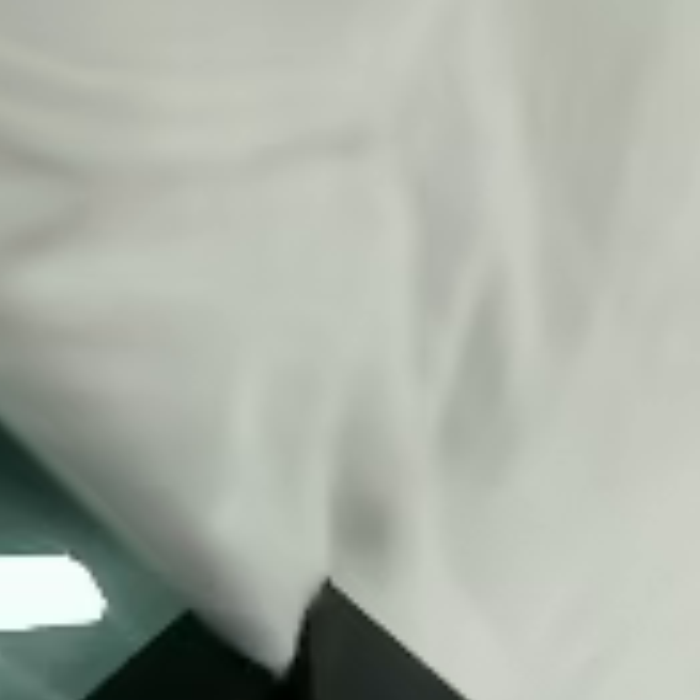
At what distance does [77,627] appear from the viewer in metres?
0.175

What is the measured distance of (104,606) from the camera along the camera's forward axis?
17.7 cm

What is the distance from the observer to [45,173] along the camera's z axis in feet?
0.467

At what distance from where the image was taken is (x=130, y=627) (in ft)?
0.602

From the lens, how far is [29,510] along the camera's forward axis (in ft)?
0.522

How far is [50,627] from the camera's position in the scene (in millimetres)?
171

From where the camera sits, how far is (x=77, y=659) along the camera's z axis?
178 millimetres

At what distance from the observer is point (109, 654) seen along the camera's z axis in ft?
0.599

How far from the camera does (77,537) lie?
16.7cm
